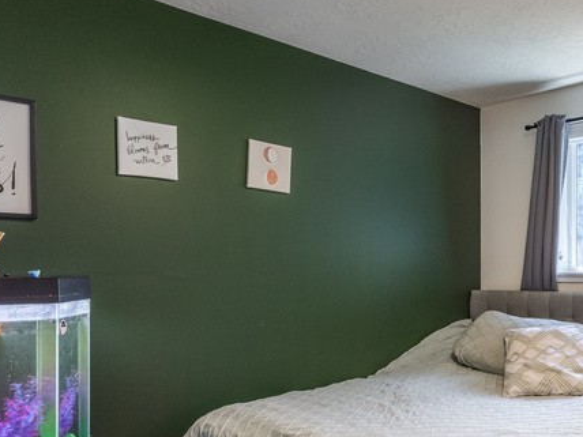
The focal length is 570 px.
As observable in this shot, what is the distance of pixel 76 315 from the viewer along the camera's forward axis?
2052 mm

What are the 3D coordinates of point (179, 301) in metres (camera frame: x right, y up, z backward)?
(-0.45, -0.38, -2.71)

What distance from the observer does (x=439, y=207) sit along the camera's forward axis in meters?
3.70

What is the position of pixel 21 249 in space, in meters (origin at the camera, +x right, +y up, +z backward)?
(-0.93, -0.13, -2.41)

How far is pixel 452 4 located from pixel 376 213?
1278 millimetres

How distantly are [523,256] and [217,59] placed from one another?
220cm

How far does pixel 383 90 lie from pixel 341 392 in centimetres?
181

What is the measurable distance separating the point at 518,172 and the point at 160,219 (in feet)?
7.67

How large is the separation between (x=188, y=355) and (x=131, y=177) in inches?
31.4

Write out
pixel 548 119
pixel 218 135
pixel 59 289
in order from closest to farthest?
pixel 59 289, pixel 218 135, pixel 548 119

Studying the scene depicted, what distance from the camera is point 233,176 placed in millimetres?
2913

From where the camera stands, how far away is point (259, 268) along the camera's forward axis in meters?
2.95

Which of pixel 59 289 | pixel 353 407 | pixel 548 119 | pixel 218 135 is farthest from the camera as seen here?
pixel 548 119

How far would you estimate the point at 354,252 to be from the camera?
10.8 ft

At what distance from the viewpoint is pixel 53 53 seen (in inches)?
101

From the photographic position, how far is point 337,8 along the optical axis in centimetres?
268

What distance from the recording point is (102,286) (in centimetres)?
255

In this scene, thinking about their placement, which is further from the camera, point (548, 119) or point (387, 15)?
point (548, 119)

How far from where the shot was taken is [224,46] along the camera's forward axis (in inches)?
116

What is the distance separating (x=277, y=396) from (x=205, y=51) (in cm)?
162

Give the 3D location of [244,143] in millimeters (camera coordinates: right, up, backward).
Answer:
(-184, 348, -2958)

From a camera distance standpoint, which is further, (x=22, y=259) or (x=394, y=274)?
(x=394, y=274)

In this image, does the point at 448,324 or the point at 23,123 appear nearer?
the point at 23,123
